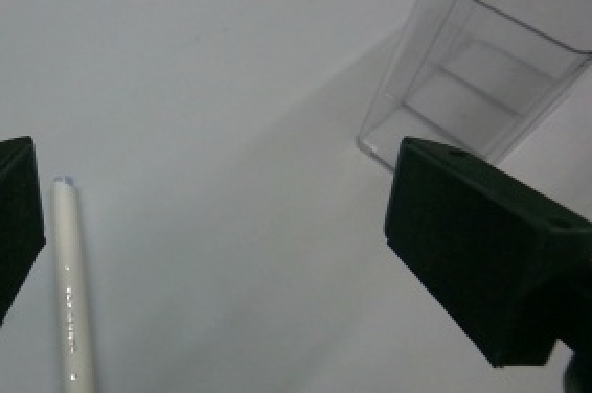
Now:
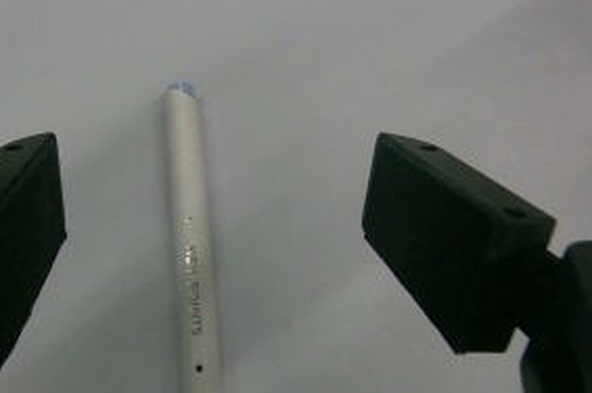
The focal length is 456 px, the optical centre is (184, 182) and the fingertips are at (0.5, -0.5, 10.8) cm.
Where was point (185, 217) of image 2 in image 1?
[65, 266]
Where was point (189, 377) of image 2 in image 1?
[67, 384]
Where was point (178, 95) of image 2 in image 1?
[61, 185]
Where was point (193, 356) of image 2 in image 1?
[70, 367]
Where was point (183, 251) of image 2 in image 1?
[64, 291]
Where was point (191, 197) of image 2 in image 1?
[69, 254]
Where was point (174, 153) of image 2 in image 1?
[57, 225]
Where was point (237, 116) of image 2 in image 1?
[107, 196]
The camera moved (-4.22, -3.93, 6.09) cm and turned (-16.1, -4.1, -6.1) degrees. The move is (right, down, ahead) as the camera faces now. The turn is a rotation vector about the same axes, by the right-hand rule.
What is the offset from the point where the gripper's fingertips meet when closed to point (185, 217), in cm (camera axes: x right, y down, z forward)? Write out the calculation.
In image 1: (65, 266)
Lens distortion: small
Without the rotation = (65, 266) rotated by (16.1, 4.1, 6.1) degrees = (99, 126)
Parallax in y = 126 - 217 = -91 px
Pixels from centre = 126 - 182 = -56 px
Depth = (focal length * move down - pixels from centre * move ahead) / parallax = (456 * (-3.93) - (-56) * 6.09) / (-91) = (-1792.08 - (-341.04)) / (-91) = -1451.04 / (-91) = 15.9 cm
Right of the camera = (x - centre x) * depth / focal length = (185 - 184) * 15.9 / 456 = 0.0 cm
Down from the camera = (y - centre y) * depth / focal length = (217 - 182) * 15.9 / 456 = 1.2 cm
Offset = (right, down, depth) - fingertips = (0.0, 1.2, 15.9) - (0.5, -0.5, 10.8) = (-0.5, 1.7, 5.1) cm
If I closed now, would that point be between the fingertips? no
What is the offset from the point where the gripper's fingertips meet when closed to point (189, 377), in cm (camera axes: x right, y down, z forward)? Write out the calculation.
In image 1: (67, 384)
Lens distortion: small
Without the rotation = (67, 384) rotated by (16.1, 4.1, 6.1) degrees = (96, 232)
Parallax in y = 232 - 377 = -145 px
Pixels from centre = 232 - 182 = 50 px
Depth = (focal length * move down - pixels from centre * move ahead) / parallax = (456 * (-3.93) - 50 * 6.09) / (-145) = (-1792.08 - 304.5) / (-145) = -2096.58 / (-145) = 14.5 cm
Right of the camera = (x - centre x) * depth / focal length = (189 - 184) * 14.5 / 456 = 0.2 cm
Down from the camera = (y - centre y) * depth / focal length = (377 - 182) * 14.5 / 456 = 6.2 cm
Offset = (right, down, depth) - fingertips = (0.2, 6.2, 14.5) - (0.5, -0.5, 10.8) = (-0.3, 6.7, 3.7) cm
If I closed now, would that point be between the fingertips? no
